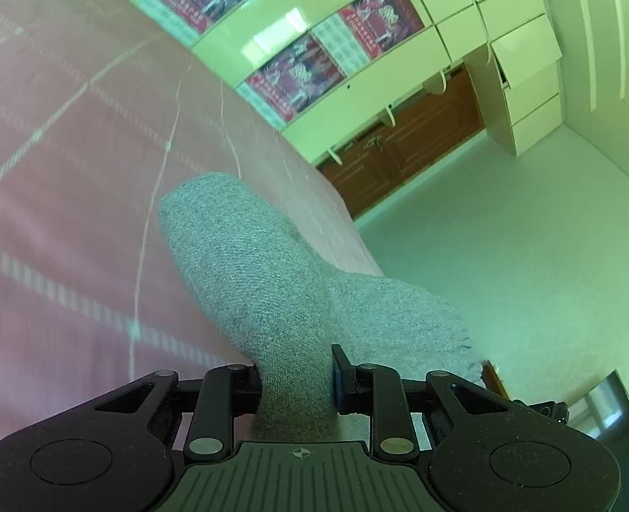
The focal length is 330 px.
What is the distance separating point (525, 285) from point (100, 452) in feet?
9.009

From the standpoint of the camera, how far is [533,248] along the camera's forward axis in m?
2.240

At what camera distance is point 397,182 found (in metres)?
2.987

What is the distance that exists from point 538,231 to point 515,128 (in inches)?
34.91

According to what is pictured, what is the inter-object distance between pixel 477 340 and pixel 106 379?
2.570 meters

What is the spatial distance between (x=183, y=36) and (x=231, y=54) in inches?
10.77

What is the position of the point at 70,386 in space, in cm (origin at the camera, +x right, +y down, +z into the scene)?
(-12.8, 6.7, 12.7)

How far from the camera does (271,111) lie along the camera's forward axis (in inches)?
68.60

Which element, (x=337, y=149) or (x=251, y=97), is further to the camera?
(x=337, y=149)

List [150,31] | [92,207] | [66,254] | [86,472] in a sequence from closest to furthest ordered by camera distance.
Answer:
[86,472]
[66,254]
[92,207]
[150,31]

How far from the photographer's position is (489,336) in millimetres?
2214

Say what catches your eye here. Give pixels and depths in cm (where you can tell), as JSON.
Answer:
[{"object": "brown wooden cabinet", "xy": [411, 146], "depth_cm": 269.3}, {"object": "pink quilted bedspread", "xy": [54, 199], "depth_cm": 19.0}, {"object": "grey knit pants", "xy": [254, 272]}]

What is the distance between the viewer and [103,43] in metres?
0.384

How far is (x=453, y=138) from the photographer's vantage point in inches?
108.11

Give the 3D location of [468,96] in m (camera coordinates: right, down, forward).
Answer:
(1.356, -1.414, 2.406)

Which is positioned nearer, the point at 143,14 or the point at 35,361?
the point at 35,361

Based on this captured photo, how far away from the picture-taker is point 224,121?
2.310ft

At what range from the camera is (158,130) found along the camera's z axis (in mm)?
399
